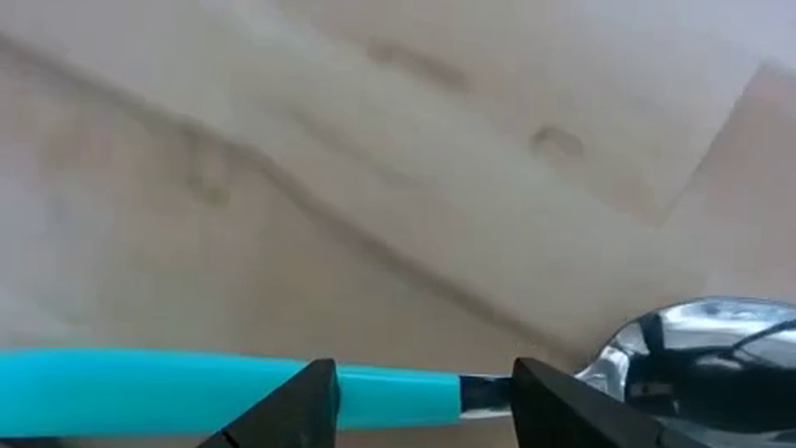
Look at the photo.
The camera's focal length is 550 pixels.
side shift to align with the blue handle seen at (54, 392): 3.0 inches to the left
